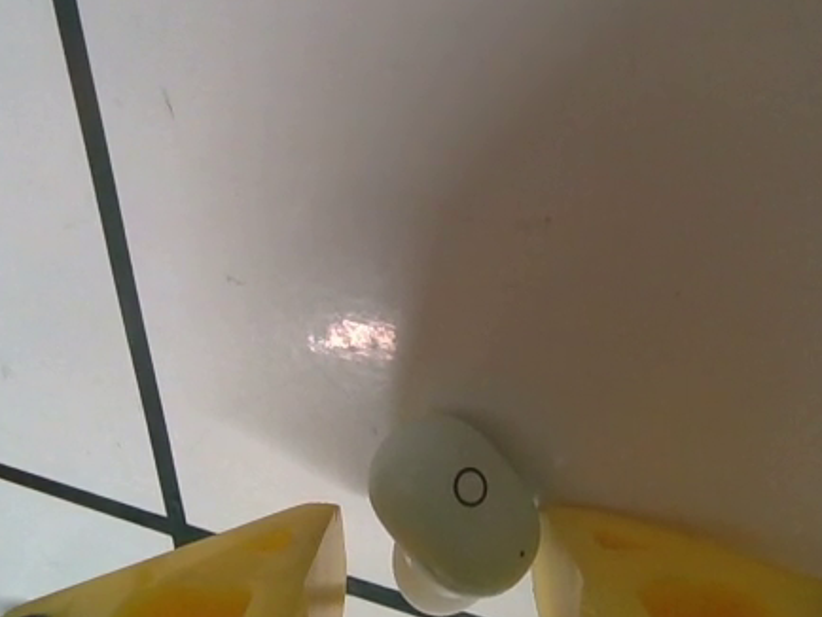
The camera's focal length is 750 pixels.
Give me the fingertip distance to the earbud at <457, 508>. 1.1 centimeters.
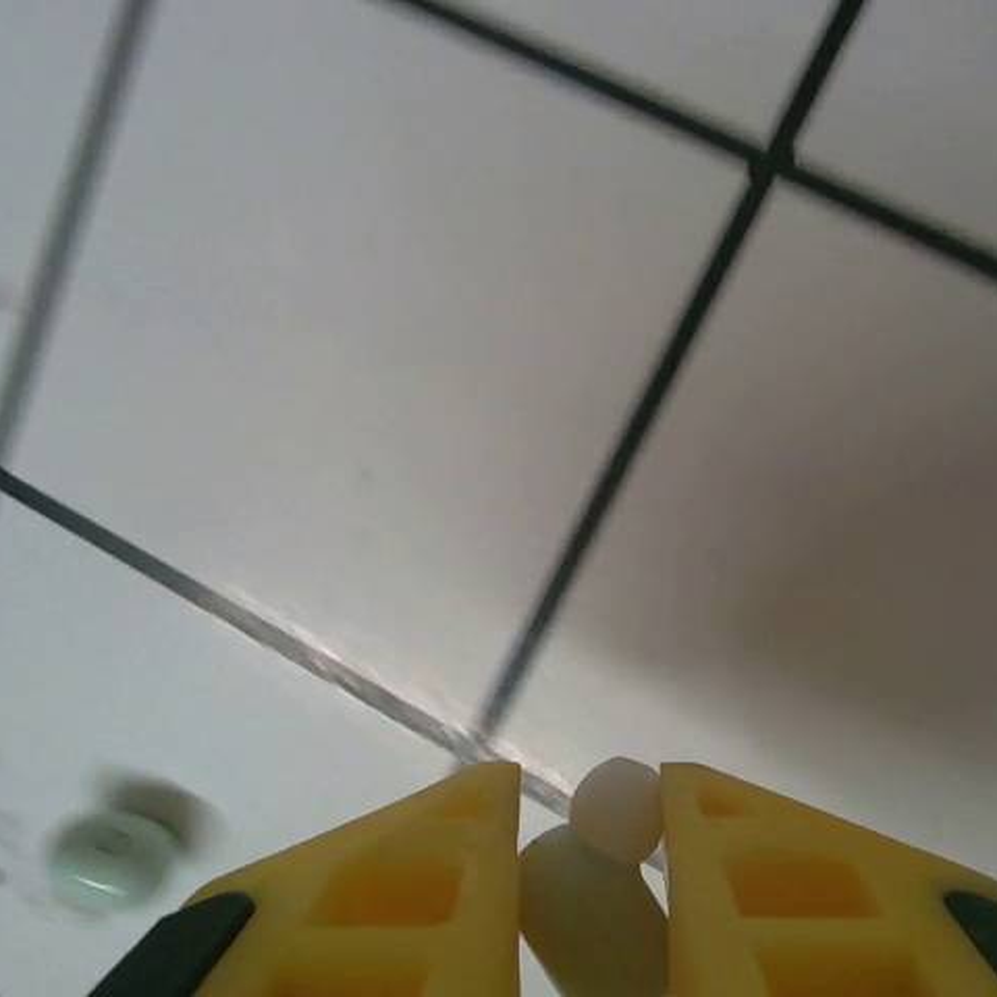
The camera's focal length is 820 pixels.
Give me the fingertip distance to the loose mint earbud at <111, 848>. 9.6 centimeters.
